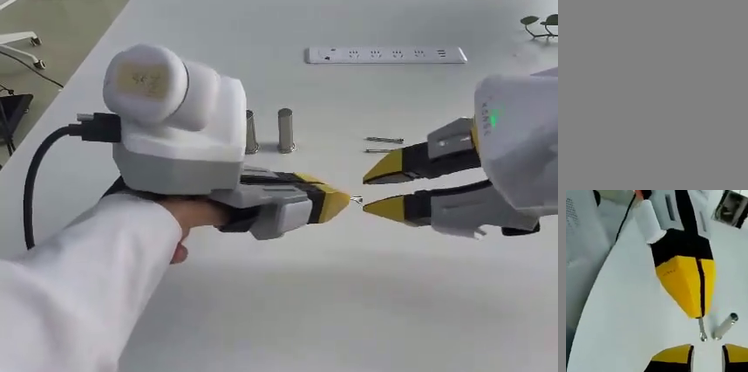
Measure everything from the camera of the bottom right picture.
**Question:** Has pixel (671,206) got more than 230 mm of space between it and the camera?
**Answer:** no

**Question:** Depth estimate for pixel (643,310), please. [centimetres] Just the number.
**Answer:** 25.6

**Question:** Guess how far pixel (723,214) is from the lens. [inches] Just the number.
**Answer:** 94.0

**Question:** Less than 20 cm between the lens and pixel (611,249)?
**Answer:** no

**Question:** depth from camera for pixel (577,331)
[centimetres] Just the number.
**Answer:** 21.4

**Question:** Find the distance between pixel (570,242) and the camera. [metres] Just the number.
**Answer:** 0.260

